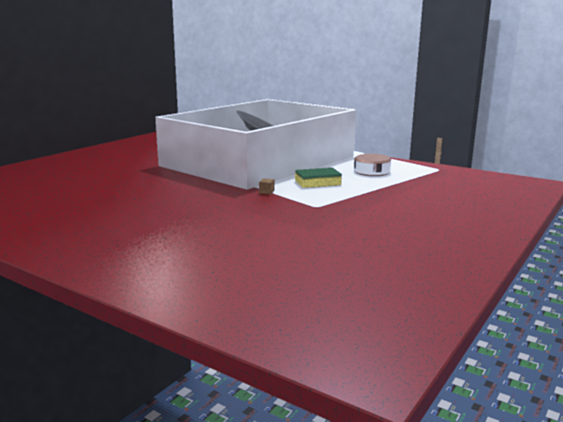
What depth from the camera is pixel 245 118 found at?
4.721ft

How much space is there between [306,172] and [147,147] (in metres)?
0.556

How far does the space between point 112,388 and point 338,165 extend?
1.079m

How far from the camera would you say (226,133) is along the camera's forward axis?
1189mm

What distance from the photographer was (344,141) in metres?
1.431

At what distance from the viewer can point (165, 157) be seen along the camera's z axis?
134.7 cm

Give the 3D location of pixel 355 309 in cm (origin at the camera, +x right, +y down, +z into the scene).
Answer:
(9.2, 12.2, 70.8)

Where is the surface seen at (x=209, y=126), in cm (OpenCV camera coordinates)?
(-15.7, -18.3, 122.0)

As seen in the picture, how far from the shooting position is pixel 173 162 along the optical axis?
1.333 metres

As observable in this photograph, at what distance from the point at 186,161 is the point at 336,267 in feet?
1.950

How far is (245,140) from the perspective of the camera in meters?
1.157

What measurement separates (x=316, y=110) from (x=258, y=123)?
16.1cm

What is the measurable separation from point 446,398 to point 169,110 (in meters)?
1.395

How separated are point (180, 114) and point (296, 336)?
0.869 meters

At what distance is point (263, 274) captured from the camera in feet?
2.624

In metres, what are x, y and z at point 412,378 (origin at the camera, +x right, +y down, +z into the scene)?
(0.131, 0.168, 0.576)

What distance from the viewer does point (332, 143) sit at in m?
1.391

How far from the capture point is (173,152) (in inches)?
52.11
